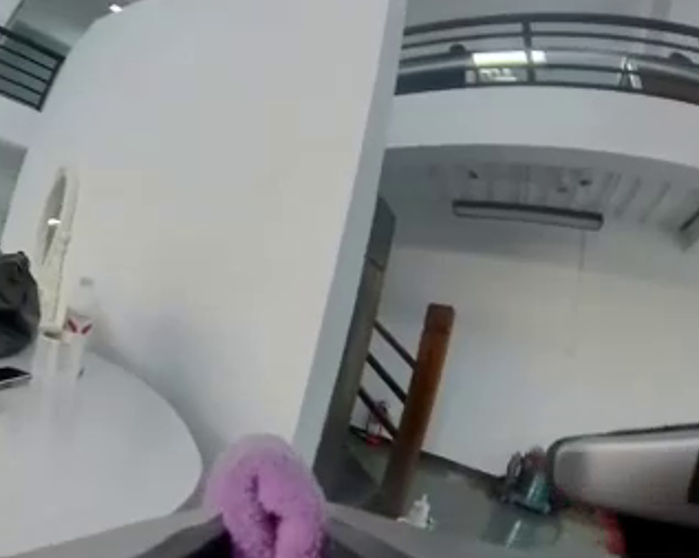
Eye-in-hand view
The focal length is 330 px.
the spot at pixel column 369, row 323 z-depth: 0.745 m.
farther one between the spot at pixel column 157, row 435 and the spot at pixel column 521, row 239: The spot at pixel column 521, row 239.
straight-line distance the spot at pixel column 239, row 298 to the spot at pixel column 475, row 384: 2.778 m.
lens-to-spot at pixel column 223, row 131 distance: 0.843 m.
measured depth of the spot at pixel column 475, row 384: 2.908 m.
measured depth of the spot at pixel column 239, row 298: 0.661 m.
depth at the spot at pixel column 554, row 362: 2.724 m.
